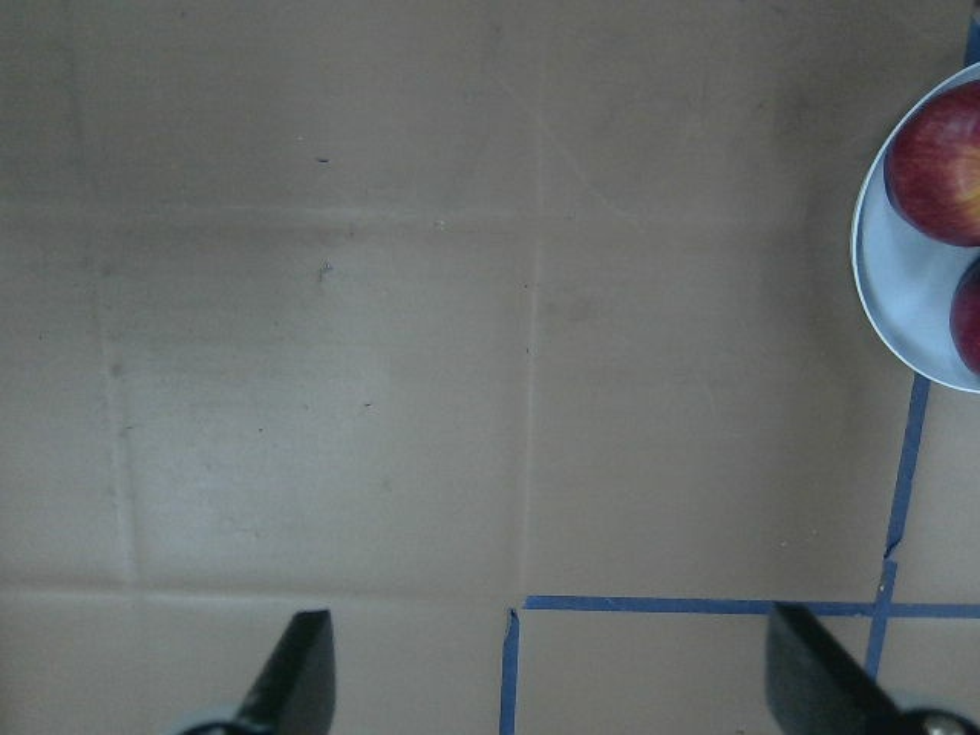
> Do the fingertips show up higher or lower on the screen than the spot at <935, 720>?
Higher.
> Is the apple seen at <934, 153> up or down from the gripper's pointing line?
Up.
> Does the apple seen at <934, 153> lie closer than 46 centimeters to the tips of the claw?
Yes.
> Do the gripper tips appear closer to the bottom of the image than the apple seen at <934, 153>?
Yes.
